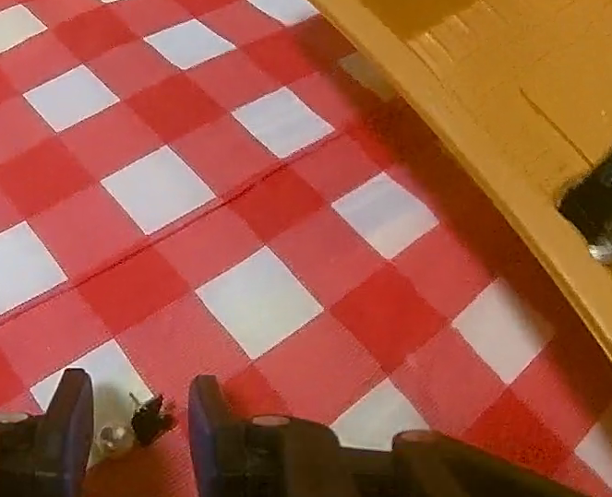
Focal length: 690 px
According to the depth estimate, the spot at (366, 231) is 21.7 cm from the camera.
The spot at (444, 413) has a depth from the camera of 18.4 cm.
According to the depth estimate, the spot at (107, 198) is 20.8 cm from the camera.
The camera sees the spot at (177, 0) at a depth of 27.7 cm.
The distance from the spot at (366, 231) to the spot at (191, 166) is 6.1 cm.
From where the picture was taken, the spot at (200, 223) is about 20.8 cm away.
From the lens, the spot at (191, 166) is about 22.2 cm away.
